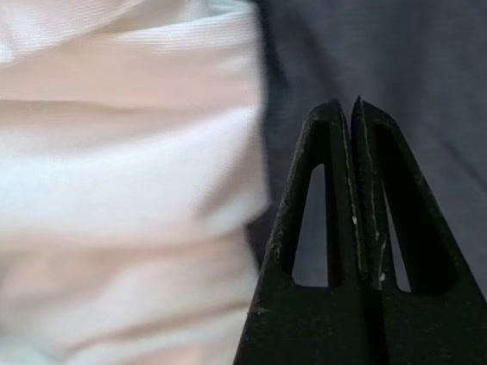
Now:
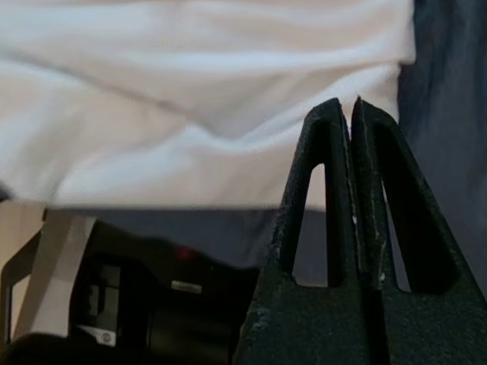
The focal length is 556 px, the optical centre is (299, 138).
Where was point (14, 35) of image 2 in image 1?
out of view
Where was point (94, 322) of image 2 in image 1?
hidden
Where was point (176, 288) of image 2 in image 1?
hidden
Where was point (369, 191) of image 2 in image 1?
on the gripper
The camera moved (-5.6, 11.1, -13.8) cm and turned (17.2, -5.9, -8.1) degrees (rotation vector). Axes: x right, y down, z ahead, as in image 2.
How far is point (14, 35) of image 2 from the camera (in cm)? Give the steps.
Same point in image 1: out of view, so can't triangulate
Depth ≈ 33.9 cm
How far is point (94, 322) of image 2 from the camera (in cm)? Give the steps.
Same point in image 1: hidden, so can't triangulate
Depth ≈ 90.1 cm
